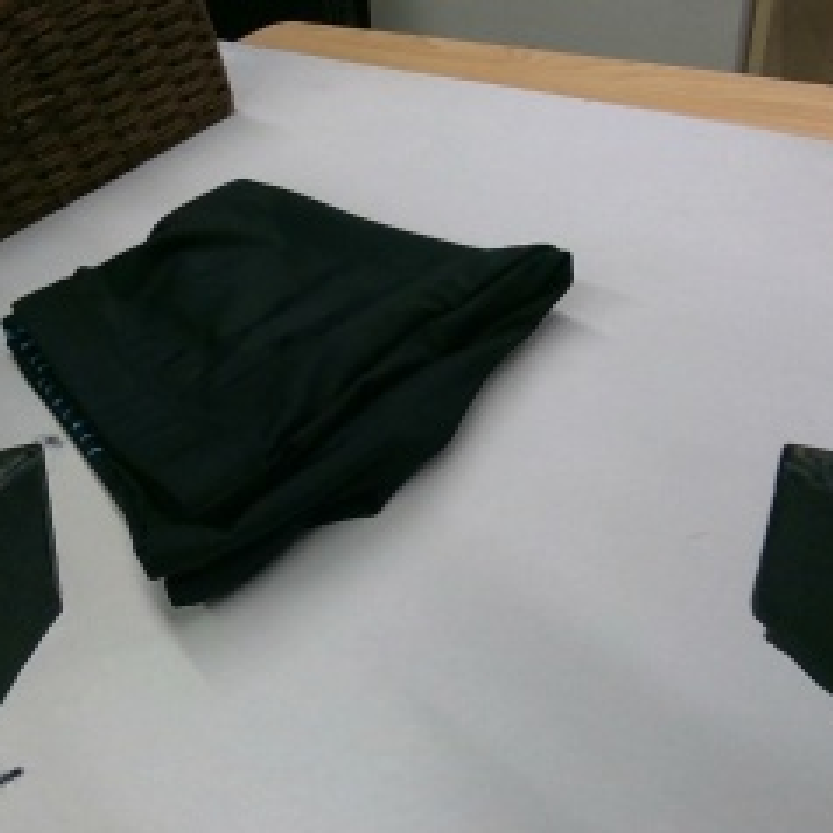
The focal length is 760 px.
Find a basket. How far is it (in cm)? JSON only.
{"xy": [96, 85], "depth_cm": 44.6}
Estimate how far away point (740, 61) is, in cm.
130.6
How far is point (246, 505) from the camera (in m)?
0.225
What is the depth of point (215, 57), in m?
0.487
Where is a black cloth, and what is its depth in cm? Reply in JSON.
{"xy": [260, 362], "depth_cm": 26.3}
